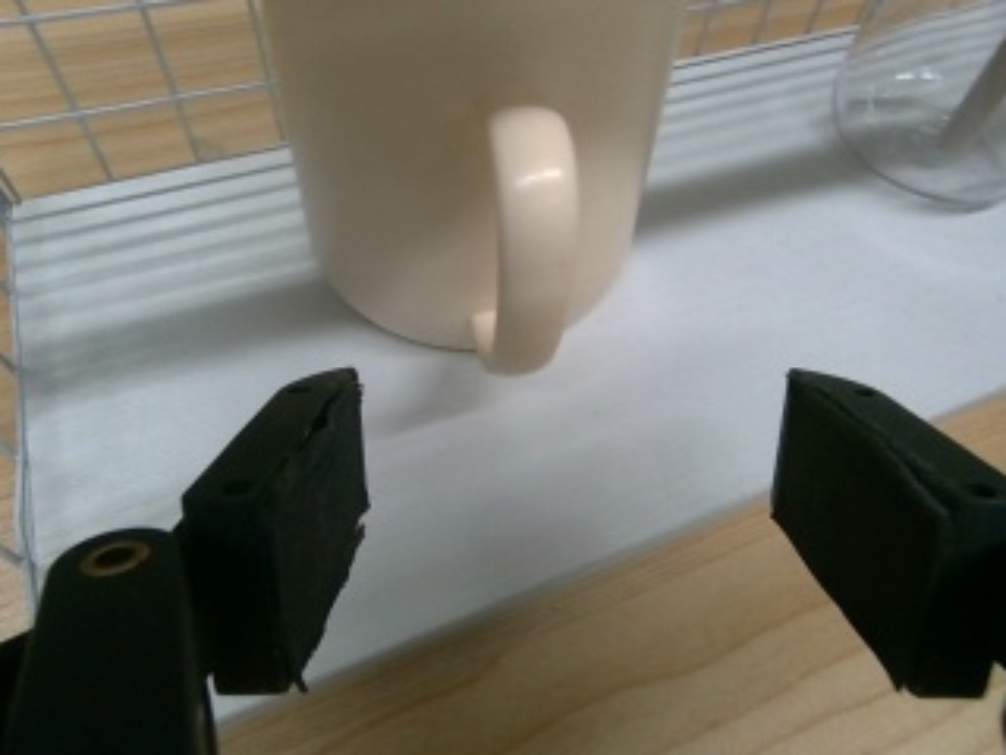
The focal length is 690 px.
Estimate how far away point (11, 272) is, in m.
0.178
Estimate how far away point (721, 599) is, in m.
0.159
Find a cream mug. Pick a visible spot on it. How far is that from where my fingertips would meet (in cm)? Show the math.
Where the fingertips would meet: pixel (561, 423), depth ≈ 11.4 cm
Cream mug: pixel (466, 162), depth ≈ 11.8 cm
Ahead = object depth − fingertip depth = 11.8 − 11.4 = 0.4 cm
Right of the fingertips ≈ -1.6 cm
Down from the fingertips ≈ -4.5 cm
Straight-line distance = √(ahead² + right² + down²) = √(0.4² + (-1.6)² + (-4.5)²) = 4.8 cm
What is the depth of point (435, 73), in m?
0.106
